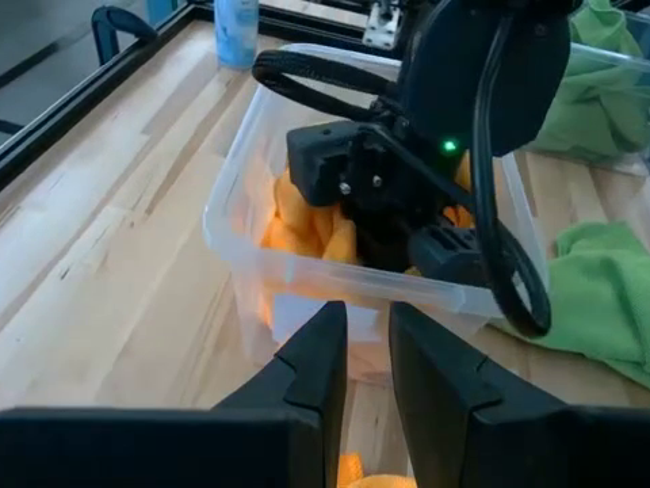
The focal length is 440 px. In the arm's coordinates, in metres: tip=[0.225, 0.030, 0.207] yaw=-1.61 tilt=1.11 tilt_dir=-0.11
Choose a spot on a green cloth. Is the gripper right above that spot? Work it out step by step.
Green cloth: at (619, 323)
Where the gripper would land: below the picture
Error right in the picture: about 0.256 m
Error up in the picture: about 0.142 m
Picture right, in the arm's axes = (cos(yaw), sin(yaw)) = (cos(-1.61), sin(-1.61)) = (-0.039, -0.999)
Picture up, in the arm's axes = (-sin(yaw), cos(yaw)) = (0.999, -0.039)
Move = error right * picture right + error up * picture up = 0.256 * (-0.039, -0.999) + 0.142 * (0.999, -0.039) = (0.132, -0.261) m
Goal = tip + move = (0.225, 0.030) + (0.132, -0.261) = (0.357, -0.231) m
Distance to move = sqrt(0.132^2 + (-0.261)^2) = 0.292 m
Lined up (within 0.02 m)? 0.292 >= 0.02, so no
